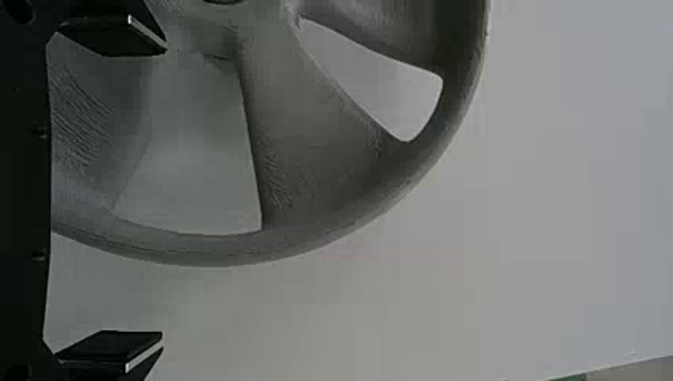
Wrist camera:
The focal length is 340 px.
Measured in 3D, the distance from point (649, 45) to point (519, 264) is 0.213 m.
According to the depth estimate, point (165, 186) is 0.265 m from the camera.
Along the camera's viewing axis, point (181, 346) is 0.262 m out.
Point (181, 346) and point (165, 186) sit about 0.124 m from each other.
